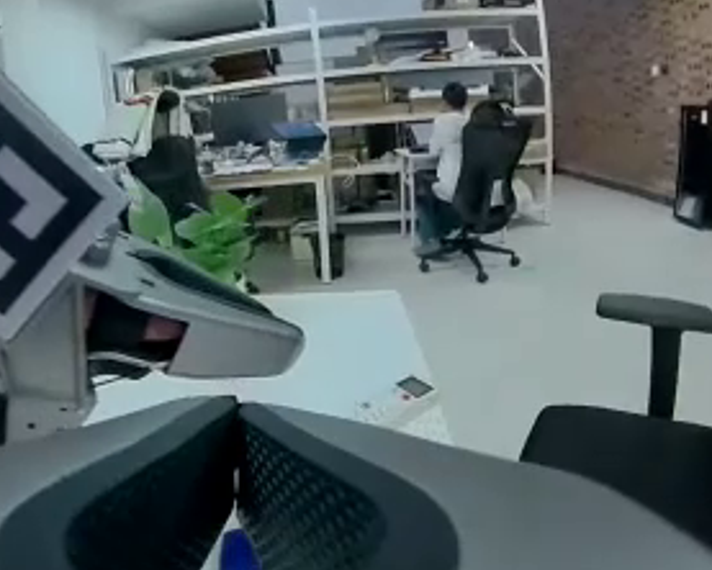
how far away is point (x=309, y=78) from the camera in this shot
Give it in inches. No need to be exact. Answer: 113
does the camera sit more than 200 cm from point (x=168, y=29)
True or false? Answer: true
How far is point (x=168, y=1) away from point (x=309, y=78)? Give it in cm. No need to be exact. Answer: 171
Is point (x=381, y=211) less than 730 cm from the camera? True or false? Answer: true
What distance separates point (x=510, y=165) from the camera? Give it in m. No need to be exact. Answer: 2.29
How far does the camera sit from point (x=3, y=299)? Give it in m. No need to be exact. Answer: 0.08
